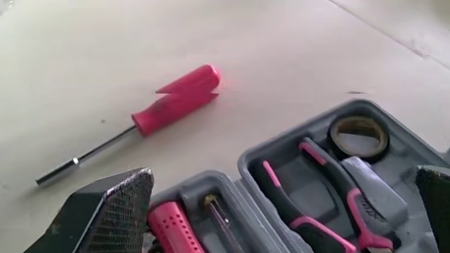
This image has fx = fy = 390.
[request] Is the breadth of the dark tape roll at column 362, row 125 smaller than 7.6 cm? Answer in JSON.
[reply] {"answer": true}
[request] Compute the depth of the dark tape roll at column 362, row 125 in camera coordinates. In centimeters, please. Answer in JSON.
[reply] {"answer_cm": 29.3}
